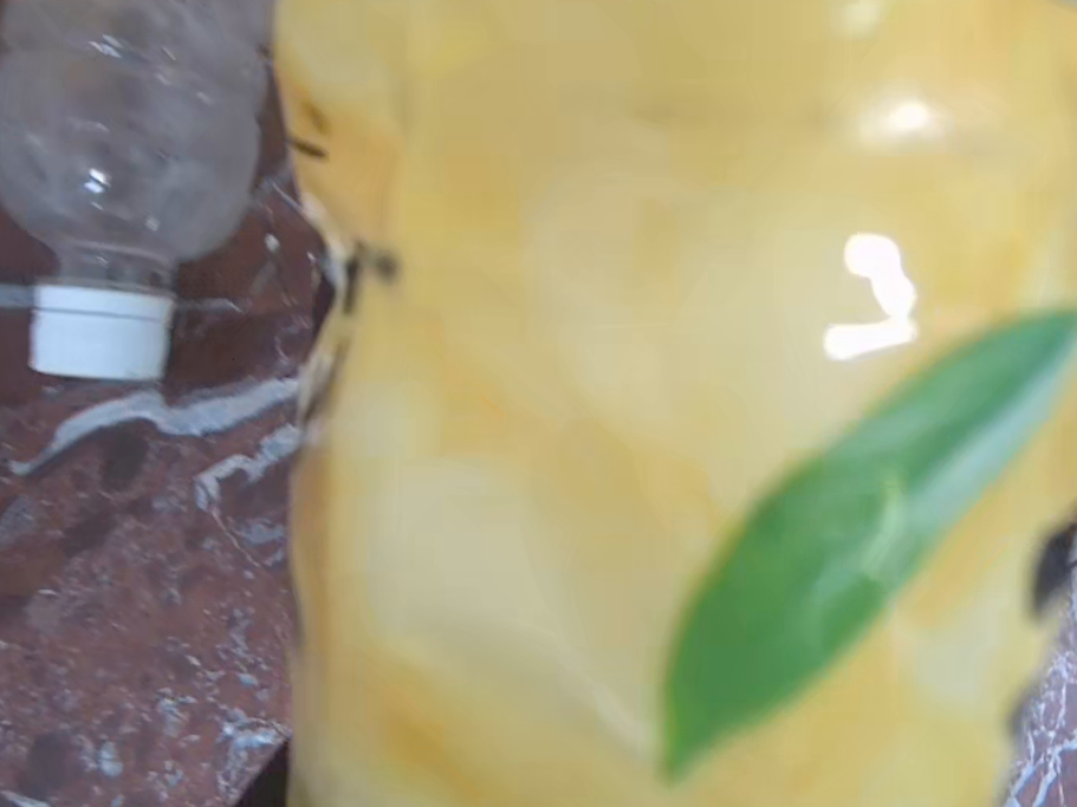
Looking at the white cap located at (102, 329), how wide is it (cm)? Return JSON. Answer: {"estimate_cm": 2.2}
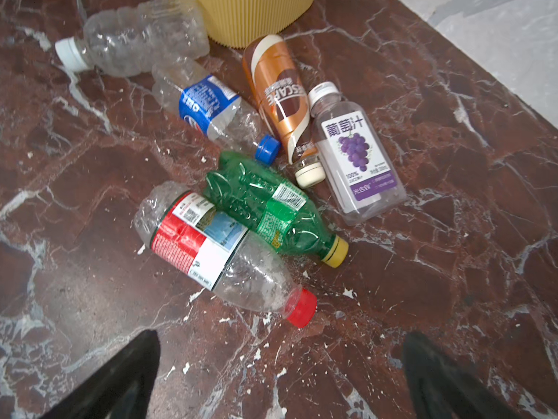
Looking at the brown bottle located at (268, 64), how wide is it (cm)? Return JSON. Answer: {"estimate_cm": 5.2}
